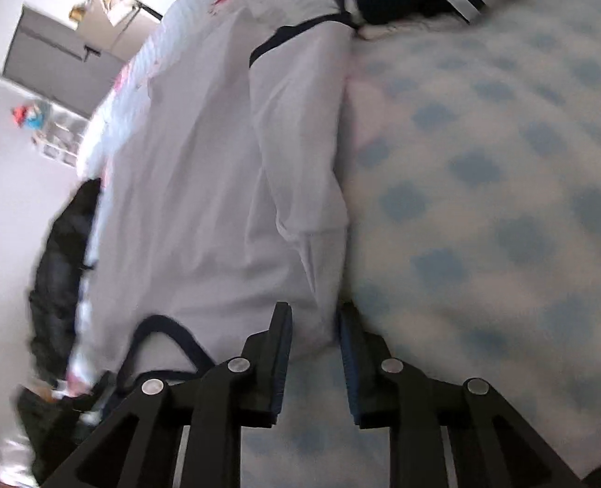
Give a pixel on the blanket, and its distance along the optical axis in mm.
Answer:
[522, 214], 77 mm

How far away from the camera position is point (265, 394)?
7.3cm

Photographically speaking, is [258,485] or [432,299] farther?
[258,485]

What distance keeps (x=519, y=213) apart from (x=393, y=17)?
155 millimetres

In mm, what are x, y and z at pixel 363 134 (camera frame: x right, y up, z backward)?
(31, 55, -135)

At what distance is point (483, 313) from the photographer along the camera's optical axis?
8.1 centimetres

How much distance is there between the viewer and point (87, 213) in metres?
0.57

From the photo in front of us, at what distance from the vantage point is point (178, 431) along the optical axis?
6.4 cm

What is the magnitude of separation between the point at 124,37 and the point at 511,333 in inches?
102.36

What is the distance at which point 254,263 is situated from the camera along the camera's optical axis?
0.15m

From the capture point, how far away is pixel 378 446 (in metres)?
0.09

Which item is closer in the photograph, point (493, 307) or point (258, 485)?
point (493, 307)

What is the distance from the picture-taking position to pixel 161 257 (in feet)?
0.71

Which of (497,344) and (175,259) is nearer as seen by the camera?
(497,344)

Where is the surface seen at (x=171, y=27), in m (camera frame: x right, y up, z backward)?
(-0.435, 0.710, -0.676)

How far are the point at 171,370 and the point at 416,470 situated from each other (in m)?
0.18

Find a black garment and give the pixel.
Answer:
(64,261)

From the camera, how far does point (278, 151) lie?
0.14 meters

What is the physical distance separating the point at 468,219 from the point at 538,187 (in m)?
0.03
